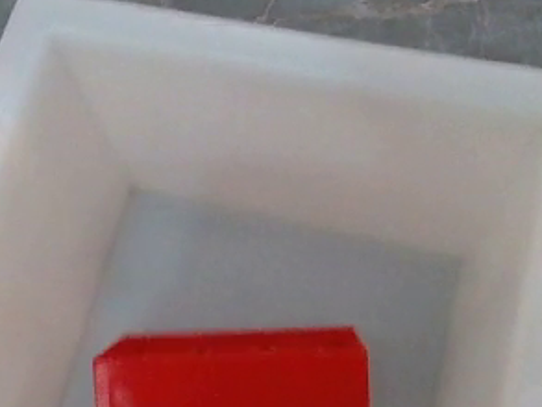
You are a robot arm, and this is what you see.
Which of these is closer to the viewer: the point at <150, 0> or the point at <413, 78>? The point at <413, 78>
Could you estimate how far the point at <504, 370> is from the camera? 12.0 centimeters
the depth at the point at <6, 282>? 15.1 centimeters
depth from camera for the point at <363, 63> 14.5 centimeters
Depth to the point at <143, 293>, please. 20.7 centimeters
